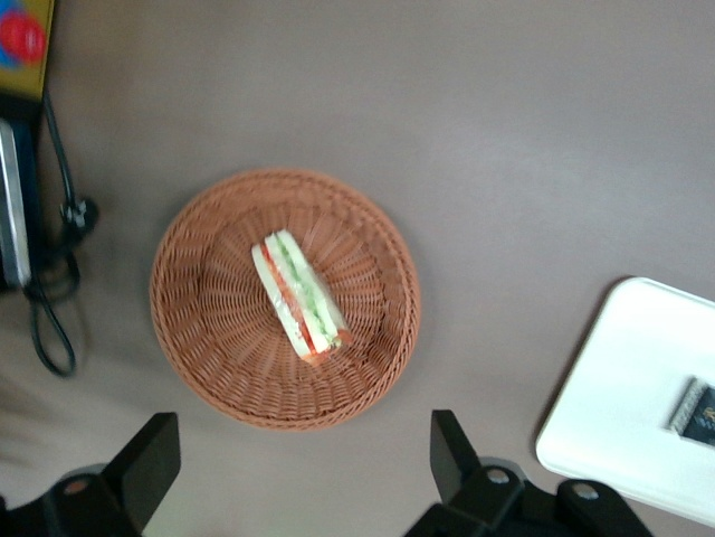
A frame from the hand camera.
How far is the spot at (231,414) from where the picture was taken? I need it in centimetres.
around 50.0 cm
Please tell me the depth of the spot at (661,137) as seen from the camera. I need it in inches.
around 18.6 in
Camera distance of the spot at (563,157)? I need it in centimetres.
around 48.0 cm
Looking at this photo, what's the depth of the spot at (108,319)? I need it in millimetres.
around 537 mm
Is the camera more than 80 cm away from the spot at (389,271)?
no
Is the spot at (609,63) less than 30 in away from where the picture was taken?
yes
